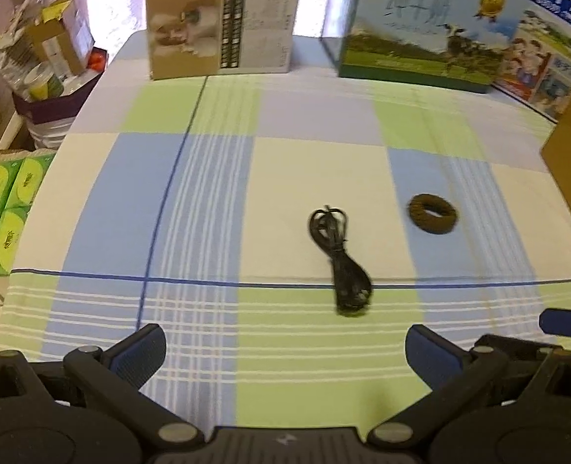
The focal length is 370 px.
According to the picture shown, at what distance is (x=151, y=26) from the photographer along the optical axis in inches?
14.17

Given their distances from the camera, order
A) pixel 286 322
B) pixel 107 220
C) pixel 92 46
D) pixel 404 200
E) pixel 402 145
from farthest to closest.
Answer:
pixel 92 46 > pixel 402 145 > pixel 404 200 > pixel 107 220 > pixel 286 322

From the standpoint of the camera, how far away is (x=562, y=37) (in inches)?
16.26

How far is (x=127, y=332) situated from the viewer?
0.788 ft

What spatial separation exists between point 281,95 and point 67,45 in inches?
26.63

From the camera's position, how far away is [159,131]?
0.37 m

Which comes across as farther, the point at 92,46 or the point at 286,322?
the point at 92,46

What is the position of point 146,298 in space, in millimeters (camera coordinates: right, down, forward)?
(-104, 49, 258)

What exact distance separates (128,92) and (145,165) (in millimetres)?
141

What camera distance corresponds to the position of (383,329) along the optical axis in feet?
0.87

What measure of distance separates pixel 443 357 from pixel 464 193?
1.024 feet

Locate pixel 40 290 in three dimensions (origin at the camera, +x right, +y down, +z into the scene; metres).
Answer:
(-0.197, 0.046, 0.246)

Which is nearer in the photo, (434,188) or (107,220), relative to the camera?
(107,220)

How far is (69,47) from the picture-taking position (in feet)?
2.35

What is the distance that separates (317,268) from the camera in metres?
0.29

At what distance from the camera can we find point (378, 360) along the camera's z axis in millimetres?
251

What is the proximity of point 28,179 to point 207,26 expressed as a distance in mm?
424

